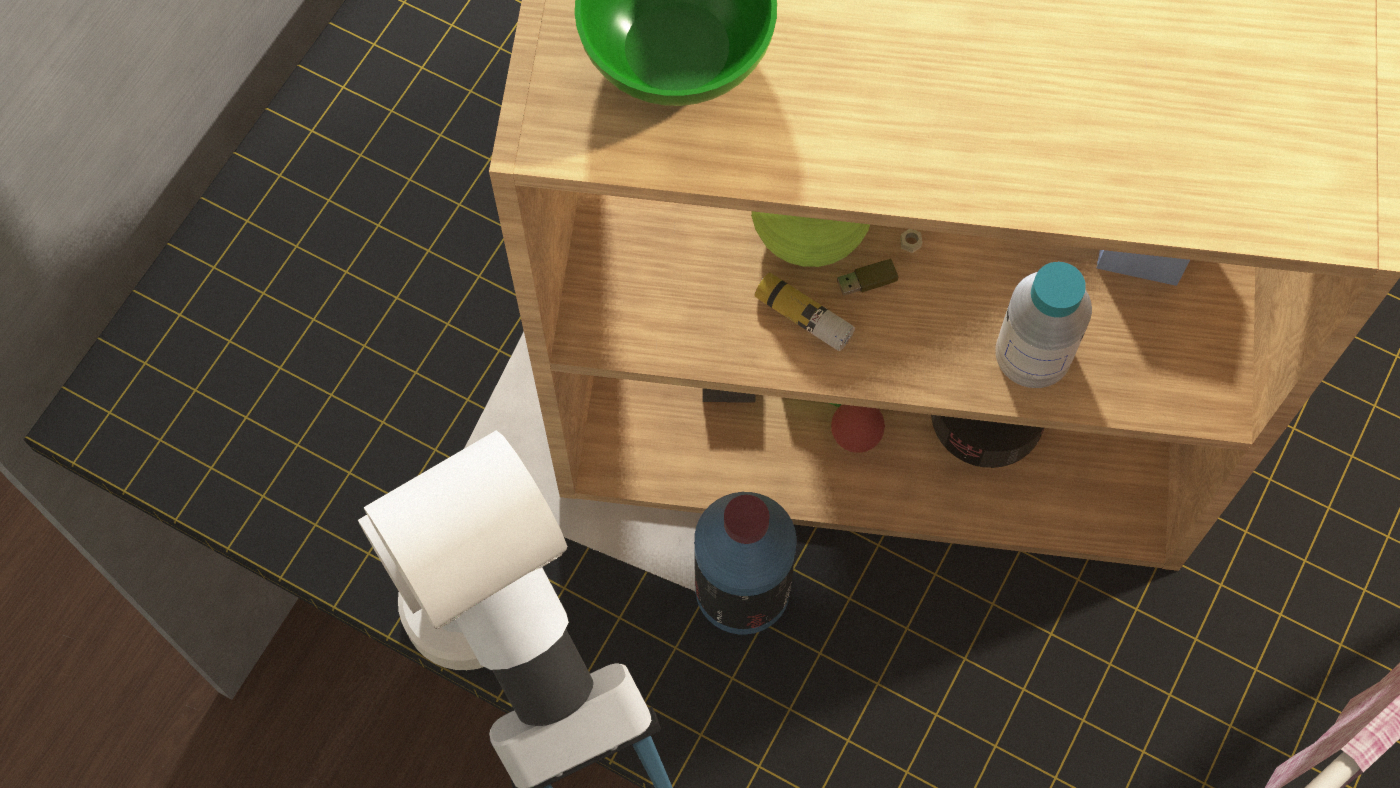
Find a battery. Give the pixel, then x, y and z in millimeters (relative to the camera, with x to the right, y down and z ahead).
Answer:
(804, 311), at (65, -52, 1206)

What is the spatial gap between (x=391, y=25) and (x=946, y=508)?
61.7cm

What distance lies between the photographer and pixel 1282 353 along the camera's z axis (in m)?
1.14

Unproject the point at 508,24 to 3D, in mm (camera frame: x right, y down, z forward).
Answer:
(-160, -309, 1611)

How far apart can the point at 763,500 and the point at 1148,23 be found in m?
0.44

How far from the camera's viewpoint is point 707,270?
1.24m

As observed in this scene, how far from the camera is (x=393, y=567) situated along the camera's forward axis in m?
1.22

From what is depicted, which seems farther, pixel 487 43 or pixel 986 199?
pixel 487 43

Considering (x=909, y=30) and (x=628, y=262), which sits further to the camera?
(x=628, y=262)

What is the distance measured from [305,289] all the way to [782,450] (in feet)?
1.31

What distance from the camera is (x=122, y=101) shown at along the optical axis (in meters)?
1.49

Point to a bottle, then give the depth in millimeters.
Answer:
(744, 562), 1290 millimeters

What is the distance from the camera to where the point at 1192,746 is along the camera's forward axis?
137.7 centimetres

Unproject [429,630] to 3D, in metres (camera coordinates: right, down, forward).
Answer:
(-0.193, 0.169, 1.376)

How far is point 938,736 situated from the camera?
1380mm

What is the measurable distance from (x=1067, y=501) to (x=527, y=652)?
0.55m

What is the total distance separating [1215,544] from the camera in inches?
56.47

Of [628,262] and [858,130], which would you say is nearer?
[858,130]

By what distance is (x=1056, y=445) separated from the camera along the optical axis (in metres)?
1.45
